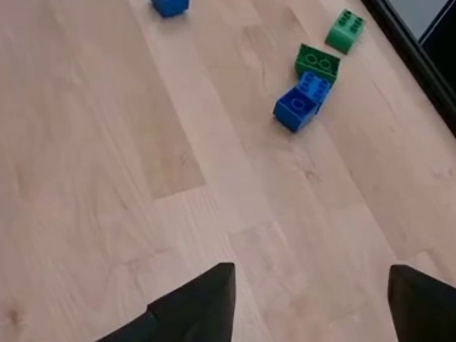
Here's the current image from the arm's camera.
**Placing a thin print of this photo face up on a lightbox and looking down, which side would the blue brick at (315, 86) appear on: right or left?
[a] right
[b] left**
[a]

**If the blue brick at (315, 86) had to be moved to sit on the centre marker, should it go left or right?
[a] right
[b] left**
[b]

